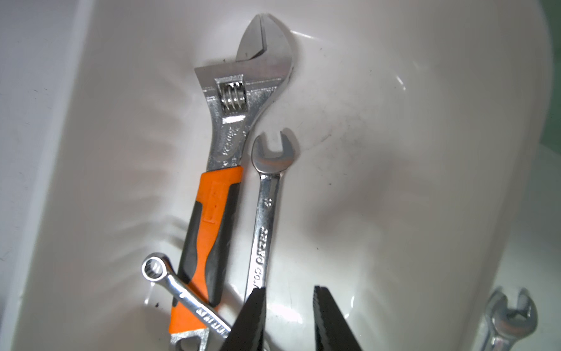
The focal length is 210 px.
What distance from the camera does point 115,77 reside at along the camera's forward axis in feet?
0.289

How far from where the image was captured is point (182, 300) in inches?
4.85

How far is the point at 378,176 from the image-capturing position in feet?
0.438

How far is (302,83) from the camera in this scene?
132 mm

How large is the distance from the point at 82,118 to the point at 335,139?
0.119 metres

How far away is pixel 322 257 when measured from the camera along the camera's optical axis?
13.7 centimetres

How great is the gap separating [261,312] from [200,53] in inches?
5.32

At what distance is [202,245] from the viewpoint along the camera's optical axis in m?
0.125

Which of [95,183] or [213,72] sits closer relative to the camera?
[95,183]

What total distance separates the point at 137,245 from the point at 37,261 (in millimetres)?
50

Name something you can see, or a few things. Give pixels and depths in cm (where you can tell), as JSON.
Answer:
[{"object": "orange-handled adjustable wrench", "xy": [226, 145], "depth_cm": 12.7}, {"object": "small ring spanner", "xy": [179, 291]}, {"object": "slim combination wrench", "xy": [264, 225], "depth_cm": 13.3}]

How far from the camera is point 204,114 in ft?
0.445

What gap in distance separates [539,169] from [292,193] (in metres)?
0.157

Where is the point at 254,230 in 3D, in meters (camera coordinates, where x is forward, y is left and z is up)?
(0.135, 0.016, -0.032)

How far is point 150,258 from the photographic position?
0.120 m

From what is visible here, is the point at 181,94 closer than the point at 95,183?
No

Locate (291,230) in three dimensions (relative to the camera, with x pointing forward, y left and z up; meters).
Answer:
(0.137, -0.008, -0.033)
